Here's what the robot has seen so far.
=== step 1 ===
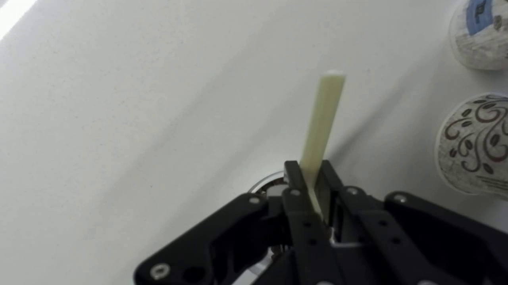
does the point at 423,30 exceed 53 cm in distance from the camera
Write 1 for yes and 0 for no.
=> 0
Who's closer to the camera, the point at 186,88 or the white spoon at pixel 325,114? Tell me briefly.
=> The white spoon at pixel 325,114.
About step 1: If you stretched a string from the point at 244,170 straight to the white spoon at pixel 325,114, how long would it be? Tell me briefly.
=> I get 10.0 cm.
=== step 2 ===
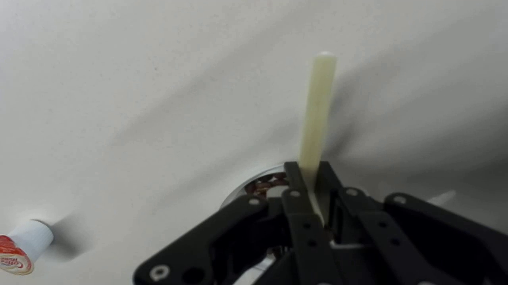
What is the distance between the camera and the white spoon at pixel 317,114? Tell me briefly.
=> Roughly 14.8 cm from the viewpoint.
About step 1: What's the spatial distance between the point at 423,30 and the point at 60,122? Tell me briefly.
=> The distance is about 27.4 cm.
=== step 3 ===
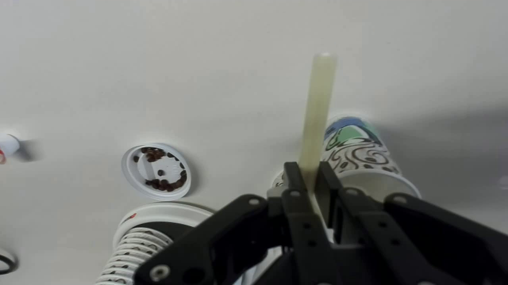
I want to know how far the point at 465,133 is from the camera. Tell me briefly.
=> It's about 31.1 cm away.
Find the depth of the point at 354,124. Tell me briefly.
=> I'd say 29.4 cm.
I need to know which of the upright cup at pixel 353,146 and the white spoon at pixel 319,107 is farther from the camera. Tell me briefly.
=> The farther one is the upright cup.
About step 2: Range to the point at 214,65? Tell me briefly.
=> Roughly 16.8 cm from the viewpoint.
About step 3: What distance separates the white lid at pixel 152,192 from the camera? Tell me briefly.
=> 42.8 cm.
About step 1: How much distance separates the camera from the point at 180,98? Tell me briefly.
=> The depth is 20.9 cm.
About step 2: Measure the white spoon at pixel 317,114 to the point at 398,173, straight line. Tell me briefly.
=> About 8.3 cm.
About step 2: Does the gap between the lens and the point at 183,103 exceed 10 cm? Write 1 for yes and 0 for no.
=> 1
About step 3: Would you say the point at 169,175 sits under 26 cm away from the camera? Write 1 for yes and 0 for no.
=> 0
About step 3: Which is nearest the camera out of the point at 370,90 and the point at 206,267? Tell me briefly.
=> The point at 206,267 is in front.
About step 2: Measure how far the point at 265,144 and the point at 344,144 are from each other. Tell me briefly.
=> Approximately 5.1 cm.
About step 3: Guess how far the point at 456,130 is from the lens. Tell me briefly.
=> About 31.0 cm from the camera.
